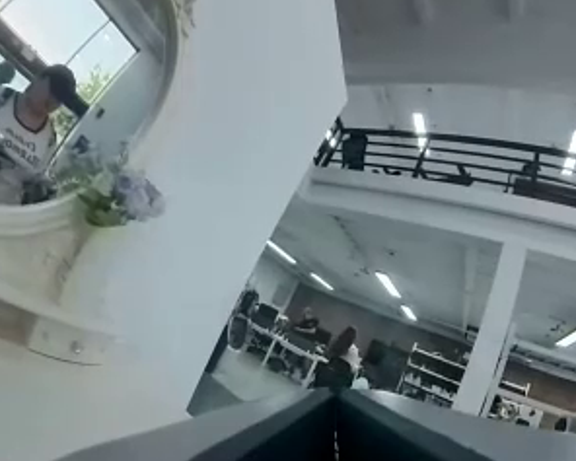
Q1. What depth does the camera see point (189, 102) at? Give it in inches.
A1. Approximately 30.5 inches.

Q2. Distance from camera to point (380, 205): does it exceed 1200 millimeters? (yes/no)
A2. Yes.

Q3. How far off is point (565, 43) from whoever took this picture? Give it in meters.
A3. Approximately 2.539 meters.

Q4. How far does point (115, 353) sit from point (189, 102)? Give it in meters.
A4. Approximately 0.724 meters.

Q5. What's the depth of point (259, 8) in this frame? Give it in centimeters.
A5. Approximately 84.6 centimeters.

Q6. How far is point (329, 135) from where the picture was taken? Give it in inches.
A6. Approximately 153.3 inches.

